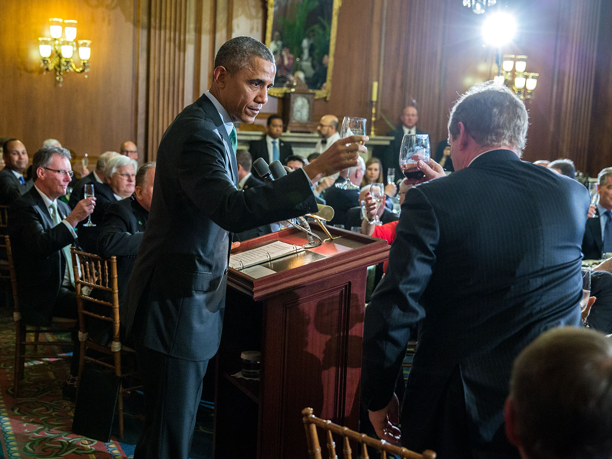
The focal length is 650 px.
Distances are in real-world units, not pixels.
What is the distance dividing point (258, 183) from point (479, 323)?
4662 mm

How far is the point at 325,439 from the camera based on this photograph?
2.49 meters

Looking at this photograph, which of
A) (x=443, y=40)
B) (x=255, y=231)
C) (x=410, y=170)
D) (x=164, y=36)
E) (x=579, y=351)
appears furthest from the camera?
(x=443, y=40)

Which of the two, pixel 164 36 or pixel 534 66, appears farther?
pixel 534 66

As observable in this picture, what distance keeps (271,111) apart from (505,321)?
8.27 meters

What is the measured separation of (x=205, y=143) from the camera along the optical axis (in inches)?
75.3

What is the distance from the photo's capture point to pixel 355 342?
8.14 feet

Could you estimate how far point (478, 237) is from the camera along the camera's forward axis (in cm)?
164

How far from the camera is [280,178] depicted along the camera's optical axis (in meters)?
1.75

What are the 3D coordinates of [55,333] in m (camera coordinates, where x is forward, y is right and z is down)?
(5.29, -2.02, 0.84)

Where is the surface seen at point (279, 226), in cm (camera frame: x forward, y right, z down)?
(469, -19, -2)

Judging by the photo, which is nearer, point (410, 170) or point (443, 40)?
point (410, 170)

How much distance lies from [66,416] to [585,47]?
10214 mm

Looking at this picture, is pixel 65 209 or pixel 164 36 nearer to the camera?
pixel 65 209

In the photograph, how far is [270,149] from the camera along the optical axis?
9129 mm

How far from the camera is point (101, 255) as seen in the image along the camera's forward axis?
3654mm

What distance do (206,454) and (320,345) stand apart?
1.20 metres

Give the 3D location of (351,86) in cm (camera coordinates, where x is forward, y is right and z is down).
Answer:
(1005, 70, -220)

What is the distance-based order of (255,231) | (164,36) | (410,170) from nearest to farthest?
(410,170) → (255,231) → (164,36)

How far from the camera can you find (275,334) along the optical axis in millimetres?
2313

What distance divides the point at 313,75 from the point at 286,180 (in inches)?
330

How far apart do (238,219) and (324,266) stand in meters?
0.63

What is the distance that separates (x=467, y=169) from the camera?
5.59 ft
